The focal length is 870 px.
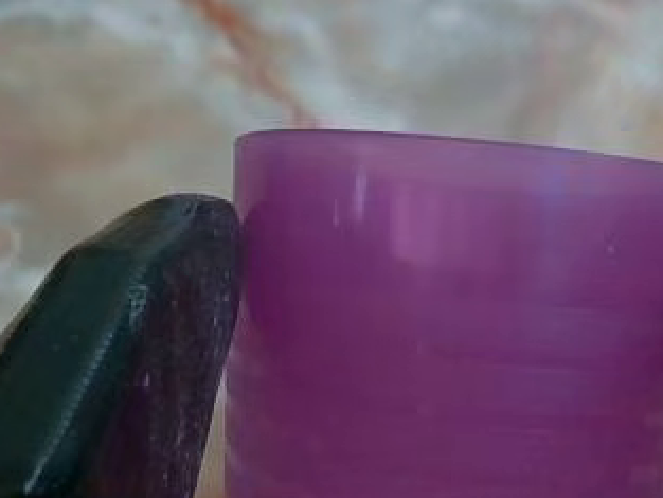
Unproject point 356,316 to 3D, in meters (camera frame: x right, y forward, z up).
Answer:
(0.003, 0.094, -0.007)

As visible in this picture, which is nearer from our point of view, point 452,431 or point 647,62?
point 452,431

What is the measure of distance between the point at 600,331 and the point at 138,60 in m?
0.330

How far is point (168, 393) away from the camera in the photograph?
83mm

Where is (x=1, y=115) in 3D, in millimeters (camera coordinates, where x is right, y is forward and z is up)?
(-128, 350, 53)

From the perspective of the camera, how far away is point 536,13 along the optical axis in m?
0.436

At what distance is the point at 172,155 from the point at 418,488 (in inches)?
10.05

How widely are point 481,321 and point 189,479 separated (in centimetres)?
3.4

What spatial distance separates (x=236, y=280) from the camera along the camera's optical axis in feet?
0.347

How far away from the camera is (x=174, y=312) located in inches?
3.30

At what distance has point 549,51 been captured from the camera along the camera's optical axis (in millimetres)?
403

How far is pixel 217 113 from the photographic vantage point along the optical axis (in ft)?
1.163

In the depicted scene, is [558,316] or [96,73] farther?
[96,73]

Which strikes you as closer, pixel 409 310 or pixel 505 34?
pixel 409 310

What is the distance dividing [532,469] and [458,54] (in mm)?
329

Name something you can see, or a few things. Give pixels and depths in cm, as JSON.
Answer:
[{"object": "cup", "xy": [469, 399], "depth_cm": 9.1}]

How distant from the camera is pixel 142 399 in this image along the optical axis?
0.239ft

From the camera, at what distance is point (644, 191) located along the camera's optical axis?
89 mm
